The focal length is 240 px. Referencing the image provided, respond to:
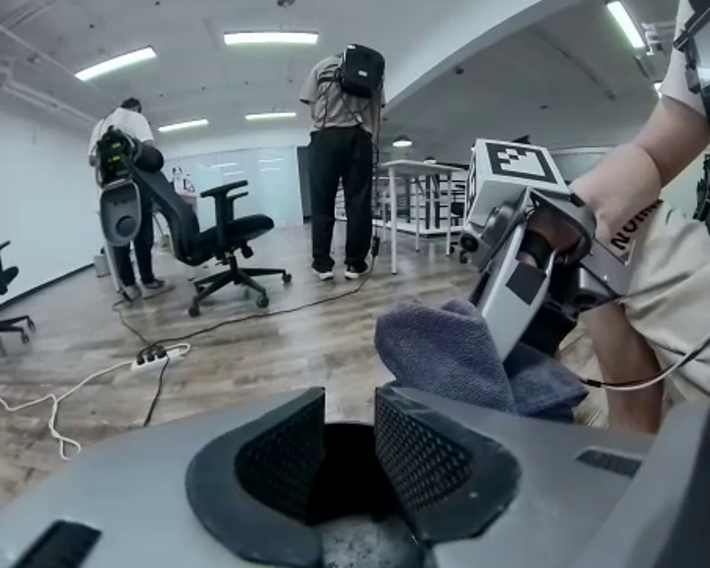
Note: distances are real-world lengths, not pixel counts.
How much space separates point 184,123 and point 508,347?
644.0cm

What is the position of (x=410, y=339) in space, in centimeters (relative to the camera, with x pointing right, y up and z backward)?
(3.4, -3.4, -14.1)

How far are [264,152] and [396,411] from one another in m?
5.604

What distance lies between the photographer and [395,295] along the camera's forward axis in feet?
4.271

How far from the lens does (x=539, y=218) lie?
0.140m

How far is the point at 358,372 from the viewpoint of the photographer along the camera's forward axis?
74.0cm

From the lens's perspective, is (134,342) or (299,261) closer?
(134,342)

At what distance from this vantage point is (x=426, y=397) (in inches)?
3.79

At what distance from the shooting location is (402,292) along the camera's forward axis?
4.370 ft

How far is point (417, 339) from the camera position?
138 mm

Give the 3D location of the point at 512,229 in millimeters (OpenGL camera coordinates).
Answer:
(111, 37, -147)

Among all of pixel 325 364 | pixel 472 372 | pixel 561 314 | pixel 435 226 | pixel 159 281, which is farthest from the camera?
pixel 435 226

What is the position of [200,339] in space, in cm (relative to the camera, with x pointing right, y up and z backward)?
(-69.0, -25.6, -93.9)

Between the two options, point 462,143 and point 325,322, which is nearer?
point 325,322

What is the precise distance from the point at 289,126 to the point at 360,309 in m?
5.043

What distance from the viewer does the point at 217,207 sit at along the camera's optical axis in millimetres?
1041

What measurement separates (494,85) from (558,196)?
5003mm

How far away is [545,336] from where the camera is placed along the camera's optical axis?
0.164m

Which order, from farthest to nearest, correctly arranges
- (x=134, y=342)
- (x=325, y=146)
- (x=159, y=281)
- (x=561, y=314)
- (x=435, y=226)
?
(x=435, y=226)
(x=159, y=281)
(x=325, y=146)
(x=134, y=342)
(x=561, y=314)

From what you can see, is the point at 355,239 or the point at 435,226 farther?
the point at 435,226

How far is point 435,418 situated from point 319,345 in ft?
2.814

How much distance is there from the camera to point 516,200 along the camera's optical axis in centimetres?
15.1

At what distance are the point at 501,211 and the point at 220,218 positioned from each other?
122.5 centimetres
